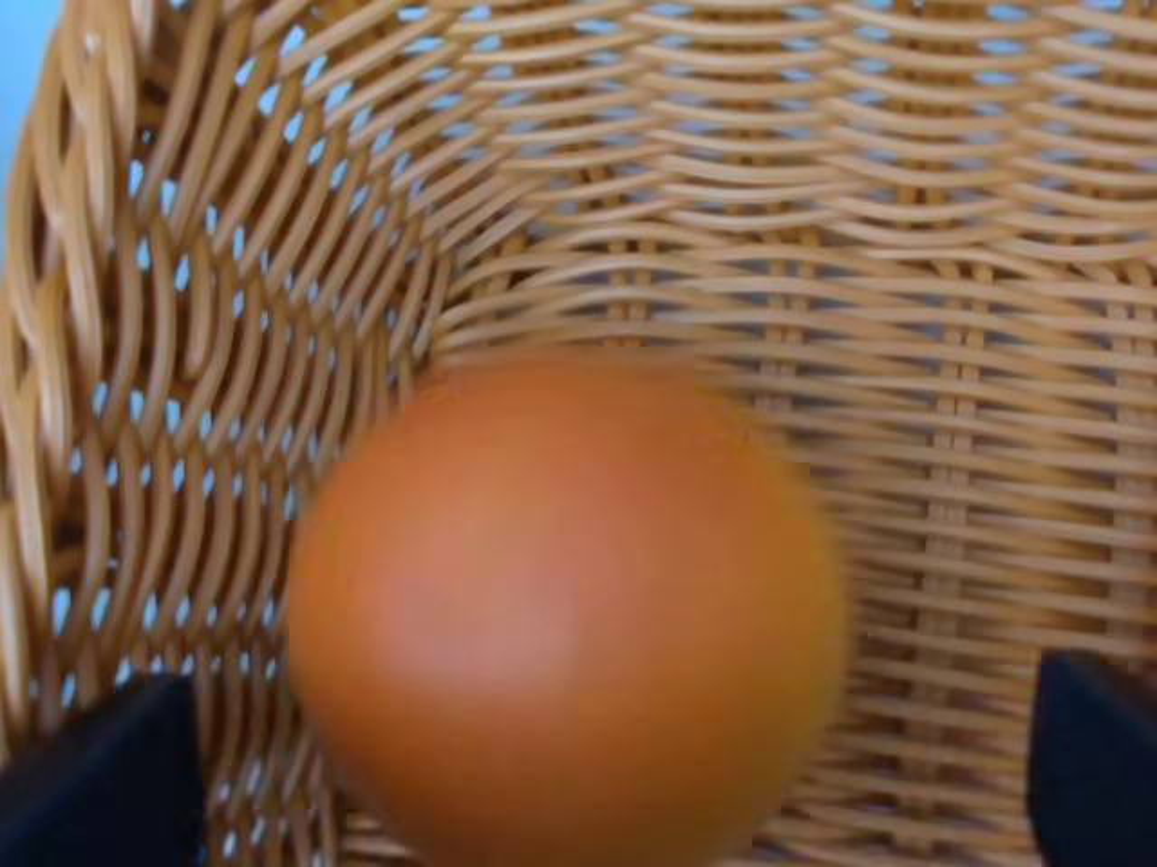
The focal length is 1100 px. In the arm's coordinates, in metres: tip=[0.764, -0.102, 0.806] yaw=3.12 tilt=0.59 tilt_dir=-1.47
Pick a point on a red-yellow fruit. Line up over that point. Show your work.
Red-yellow fruit: at (563, 605)
Going straight down, the gripper lands at: (605, 710)
Offset right in the image ≈ -0.004 m
Offset up in the image ≈ 0.011 m
Image right, in the arm's axes = (cos(yaw), sin(yaw)) = (cos(3.12), sin(3.12)) = (-1.000, 0.022)
Image up, in the arm's axes = (-sin(yaw), cos(yaw)) = (-0.022, -1.000)
Move = offset right * image right + offset up * image up = -0.004 * (-1.000, 0.022) + 0.011 * (-0.022, -1.000) = (0.004, -0.011) m
New position = tip + move = (0.764, -0.102) + (0.004, -0.011) = (0.768, -0.113) m
Length of the move = sqrt(0.004^2 + (-0.011)^2) = 0.012 m
Lined up before moving (within 0.02 m)? 0.012 < 0.02, so yes
